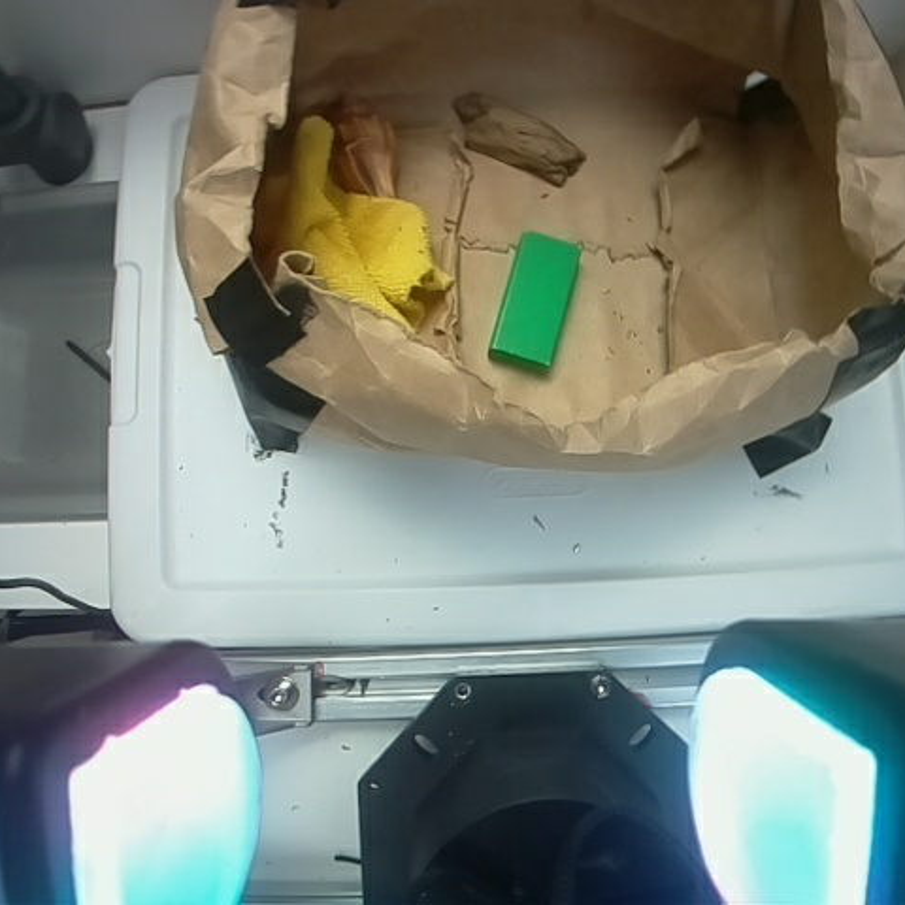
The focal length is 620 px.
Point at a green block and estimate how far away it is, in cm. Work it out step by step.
Location: (536, 298)
Endpoints: (518, 364), (554, 240)
Size in pixels = √((554 − 518)² + (364 − 240)²) = 129 px
Real size ≈ 6.2 cm
Distance = focal length × real size ÷ size in pixels = 620 × 6.2 ÷ 129 = 29.8 cm
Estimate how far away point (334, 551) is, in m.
0.29
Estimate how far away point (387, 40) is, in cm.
27.4
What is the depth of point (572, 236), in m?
0.30
